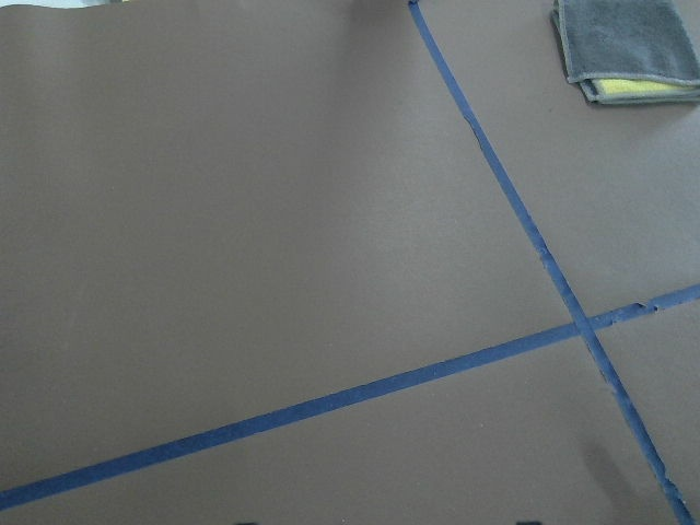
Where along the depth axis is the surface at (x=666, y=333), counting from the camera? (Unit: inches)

14.0 in

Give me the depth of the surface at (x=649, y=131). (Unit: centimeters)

43.9 cm

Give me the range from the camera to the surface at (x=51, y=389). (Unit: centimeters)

30.8 cm

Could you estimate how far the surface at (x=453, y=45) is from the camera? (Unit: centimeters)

46.9 cm

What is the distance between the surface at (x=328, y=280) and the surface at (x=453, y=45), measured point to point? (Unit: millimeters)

266 mm

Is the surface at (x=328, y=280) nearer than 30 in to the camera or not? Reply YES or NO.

YES

